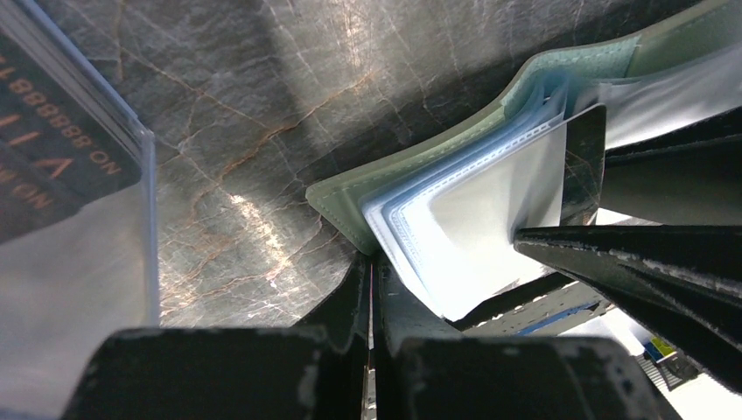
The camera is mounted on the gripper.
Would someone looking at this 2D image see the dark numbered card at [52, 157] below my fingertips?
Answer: No
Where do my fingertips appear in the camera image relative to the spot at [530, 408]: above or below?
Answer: Above
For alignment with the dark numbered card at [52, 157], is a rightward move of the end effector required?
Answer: No
